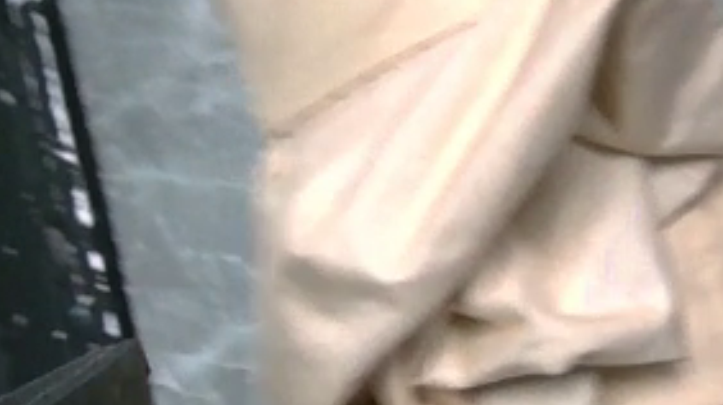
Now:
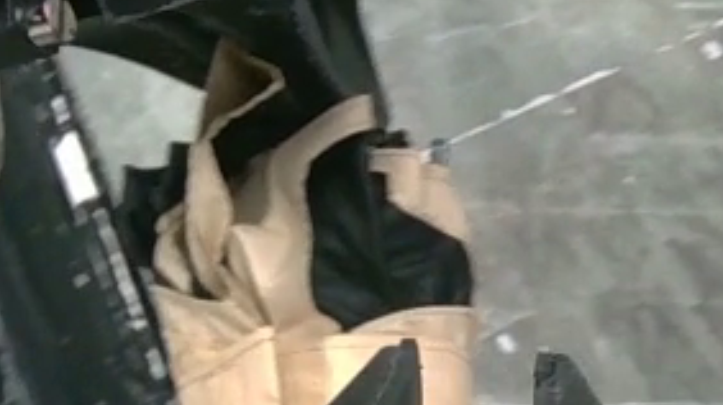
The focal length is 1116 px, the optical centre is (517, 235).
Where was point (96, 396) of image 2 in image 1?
[5, 237]
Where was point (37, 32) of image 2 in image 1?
moved
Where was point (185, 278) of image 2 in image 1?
moved
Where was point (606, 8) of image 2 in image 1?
out of view
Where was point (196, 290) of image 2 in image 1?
moved
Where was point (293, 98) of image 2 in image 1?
moved
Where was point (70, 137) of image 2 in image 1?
out of view
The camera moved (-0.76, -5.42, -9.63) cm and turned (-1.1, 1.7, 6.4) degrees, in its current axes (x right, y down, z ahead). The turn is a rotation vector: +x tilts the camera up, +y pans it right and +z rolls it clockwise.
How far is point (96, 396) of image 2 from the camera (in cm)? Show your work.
In image 1: (5, 237)
Lens distortion: small
With the camera's turn undone = (5, 237) rotated by (1.1, -1.7, -6.4) degrees = (-33, 275)
Disparity in x = -33 − 96 = -129 px
Pixels from centre = -33 − 517 = -550 px
Depth = (focal length × move right − pixels from centre × move ahead) ÷ disparity = (1116 × (-0.76) − (-550) × (-9.63)) ÷ (-129) = (-848.16 − 5296.5) ÷ (-129) = -6144.66 ÷ (-129) = 47.6 cm
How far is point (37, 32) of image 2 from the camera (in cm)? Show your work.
In image 1: it moved, so can't triangulate
Estimated depth ≈ 12.1 cm
